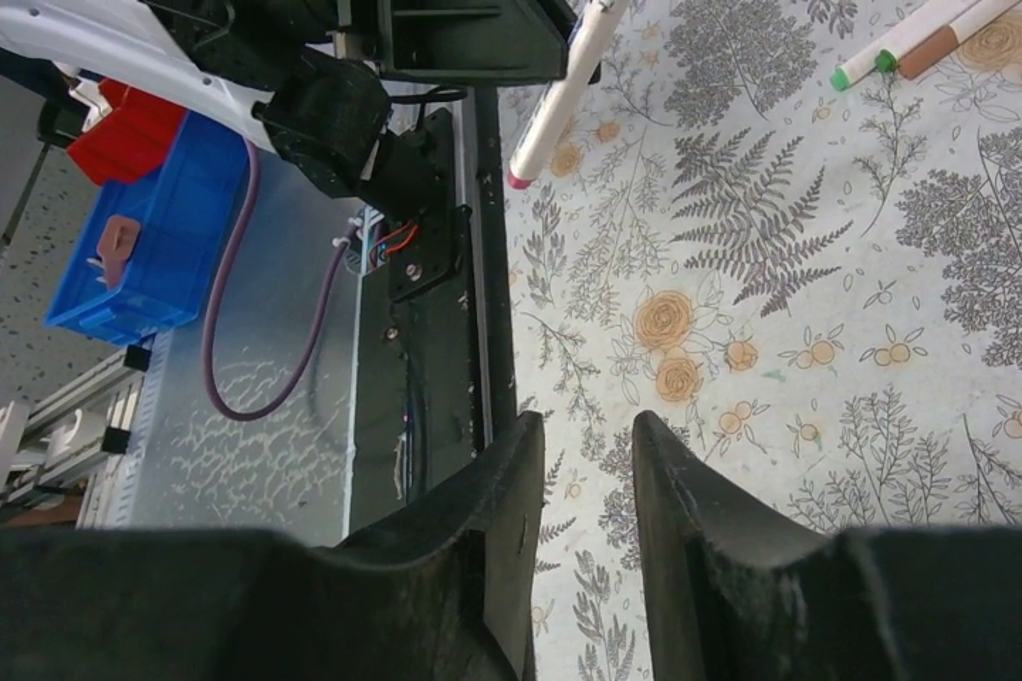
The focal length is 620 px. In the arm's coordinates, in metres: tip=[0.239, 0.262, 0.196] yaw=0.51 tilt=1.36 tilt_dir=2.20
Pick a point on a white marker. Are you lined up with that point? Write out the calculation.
White marker: at (552, 114)
Where the gripper would land if lowered vertically: (793, 532)
Offset right in the image ≈ -0.024 m
Offset up in the image ≈ 0.131 m
Image right, in the arm's axes = (cos(yaw), sin(yaw)) = (cos(0.51), sin(0.51)) = (0.873, 0.488)
Image up, in the arm's axes = (-sin(yaw), cos(yaw)) = (-0.488, 0.873)
Move = offset right · image right + offset up · image up = -0.024 · (0.873, 0.488) + 0.131 · (-0.488, 0.873) = (-0.085, 0.103) m
New position = tip + move = (0.239, 0.262) + (-0.085, 0.103) = (0.154, 0.365) m
Distance to move = √((-0.085)² + 0.103²) = 0.134 m
Lined up (within 0.02 m)? 0.134 ≥ 0.02, so no
